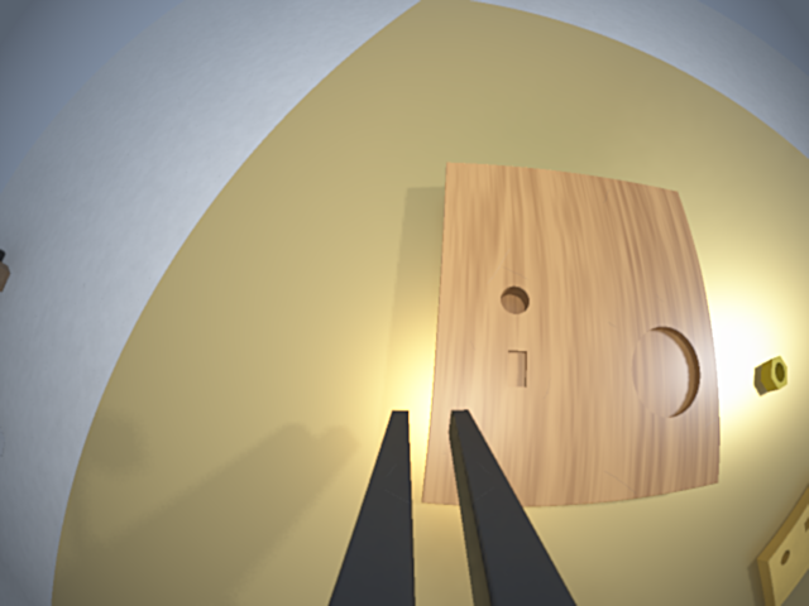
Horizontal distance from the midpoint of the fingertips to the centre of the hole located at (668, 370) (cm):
10.9
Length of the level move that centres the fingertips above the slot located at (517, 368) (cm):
4.0
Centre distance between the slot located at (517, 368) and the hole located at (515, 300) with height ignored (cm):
2.9
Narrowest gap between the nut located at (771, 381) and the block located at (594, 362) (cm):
6.2
